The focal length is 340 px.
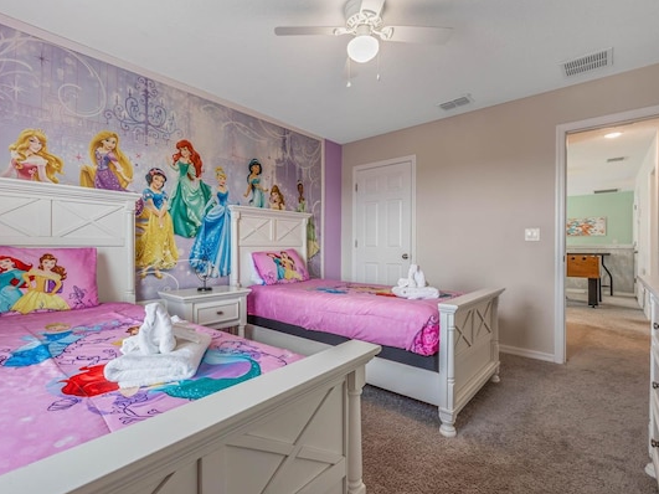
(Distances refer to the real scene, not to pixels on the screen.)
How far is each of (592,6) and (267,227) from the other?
9.85 ft

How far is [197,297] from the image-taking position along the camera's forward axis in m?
2.46

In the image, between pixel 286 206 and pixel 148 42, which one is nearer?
pixel 148 42

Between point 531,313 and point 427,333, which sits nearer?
point 427,333

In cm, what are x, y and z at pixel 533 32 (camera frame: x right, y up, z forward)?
(138, 146, 242)

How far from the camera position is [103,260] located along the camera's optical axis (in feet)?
7.73

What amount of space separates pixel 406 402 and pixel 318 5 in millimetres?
2650

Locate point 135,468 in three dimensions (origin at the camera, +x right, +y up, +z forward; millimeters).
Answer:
(-318, -363, 523)

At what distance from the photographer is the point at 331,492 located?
1062 millimetres

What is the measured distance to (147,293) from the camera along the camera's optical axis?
106 inches

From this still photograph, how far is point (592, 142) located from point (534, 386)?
12.7ft

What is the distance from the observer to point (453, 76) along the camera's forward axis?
9.79 feet

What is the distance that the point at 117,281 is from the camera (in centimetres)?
242

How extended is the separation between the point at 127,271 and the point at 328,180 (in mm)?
2857

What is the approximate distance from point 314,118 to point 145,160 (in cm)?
193

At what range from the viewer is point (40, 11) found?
2.01 m

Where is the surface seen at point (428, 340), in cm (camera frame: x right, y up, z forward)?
(58, -56, 203)

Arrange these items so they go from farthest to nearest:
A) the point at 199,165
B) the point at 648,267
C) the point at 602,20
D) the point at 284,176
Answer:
the point at 648,267
the point at 284,176
the point at 199,165
the point at 602,20

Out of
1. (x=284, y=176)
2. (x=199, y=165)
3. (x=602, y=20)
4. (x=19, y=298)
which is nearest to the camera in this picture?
(x=19, y=298)

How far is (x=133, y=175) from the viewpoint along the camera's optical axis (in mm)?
2622

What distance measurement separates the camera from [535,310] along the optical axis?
3.38m

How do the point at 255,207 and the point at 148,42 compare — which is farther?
the point at 255,207

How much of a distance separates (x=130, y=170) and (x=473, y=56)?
9.29 feet
